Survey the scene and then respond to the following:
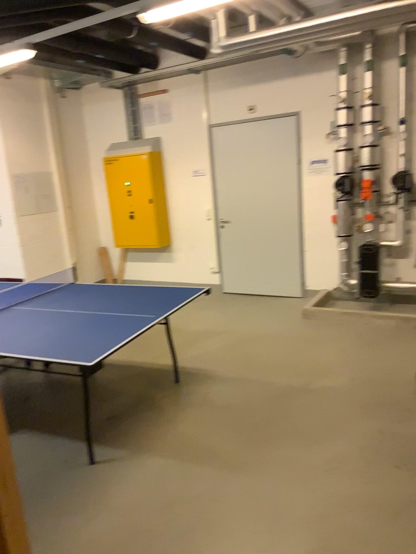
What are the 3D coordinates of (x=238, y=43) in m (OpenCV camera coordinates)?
(0.28, -2.03, 4.11)

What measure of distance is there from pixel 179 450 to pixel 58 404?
1198 mm

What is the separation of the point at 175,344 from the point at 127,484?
2139 millimetres

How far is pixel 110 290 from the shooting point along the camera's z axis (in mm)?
3814

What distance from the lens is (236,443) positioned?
2.82 metres

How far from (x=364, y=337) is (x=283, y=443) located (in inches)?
72.7

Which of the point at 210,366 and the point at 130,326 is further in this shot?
the point at 210,366

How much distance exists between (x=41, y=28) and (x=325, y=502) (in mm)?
4047

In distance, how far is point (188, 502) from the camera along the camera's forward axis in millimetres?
2354

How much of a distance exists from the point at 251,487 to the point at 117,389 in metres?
1.57

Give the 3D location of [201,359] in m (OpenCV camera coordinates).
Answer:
(-0.05, 0.79, 4.14)

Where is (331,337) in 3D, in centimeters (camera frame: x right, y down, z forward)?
(117, 63, 436)

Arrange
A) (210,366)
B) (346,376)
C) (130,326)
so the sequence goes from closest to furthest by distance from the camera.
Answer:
(130,326) < (346,376) < (210,366)

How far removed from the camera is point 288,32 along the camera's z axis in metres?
3.85

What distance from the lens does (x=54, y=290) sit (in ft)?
12.9

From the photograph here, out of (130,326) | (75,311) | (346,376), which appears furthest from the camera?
(346,376)

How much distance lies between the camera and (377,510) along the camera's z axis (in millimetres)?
2197

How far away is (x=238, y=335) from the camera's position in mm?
4656

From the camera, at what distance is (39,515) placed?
2.32 meters

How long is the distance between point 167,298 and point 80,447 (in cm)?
114

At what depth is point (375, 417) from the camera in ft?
9.75

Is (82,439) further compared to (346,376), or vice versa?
(346,376)

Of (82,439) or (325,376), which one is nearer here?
(82,439)
